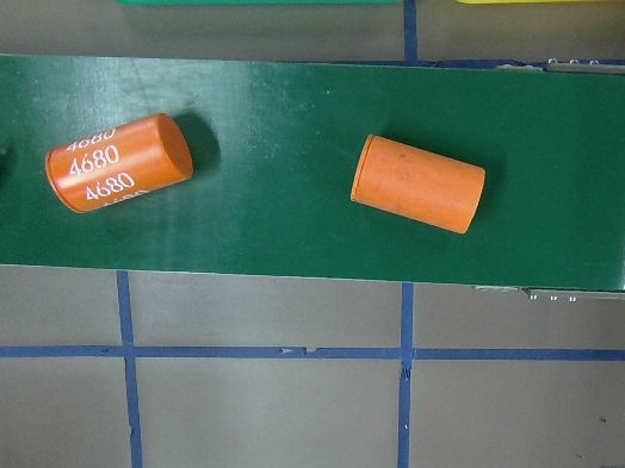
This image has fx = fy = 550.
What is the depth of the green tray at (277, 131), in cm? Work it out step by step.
Physical span ≈ 14.8 cm
Edge pixels: (318, 277), (328, 64)
Span in pixels = √((328 − 318)² + (277 − 64)²) = 213 px
Distance = focal length × physical span / span in pixels = 550 × 14.8 / 213 = 38.2 cm
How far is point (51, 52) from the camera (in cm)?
44.7
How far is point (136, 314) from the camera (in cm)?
48.4
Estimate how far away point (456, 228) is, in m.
0.38
